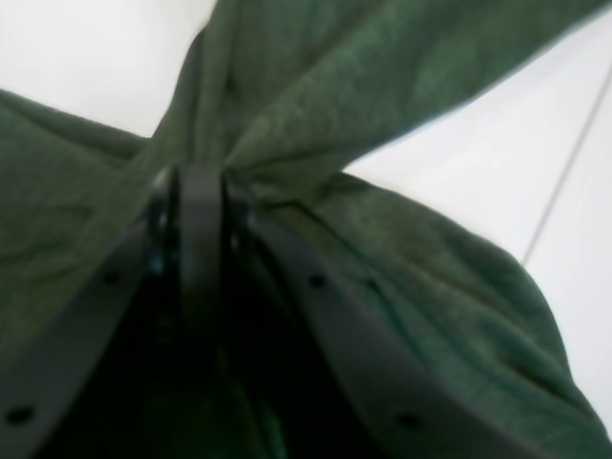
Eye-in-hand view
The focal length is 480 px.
Prompt: Where along the depth axis is point x=567, y=421, counting from the camera? In millimetres, please.
Response: 147 mm

Prompt: Could you estimate how far point x=564, y=83 is from the camera? In millimetres, please.
Response: 168 mm

Prompt: Q: distance between point x=463, y=259 and point x=9, y=79? In millimetres, please.
Response: 159 mm

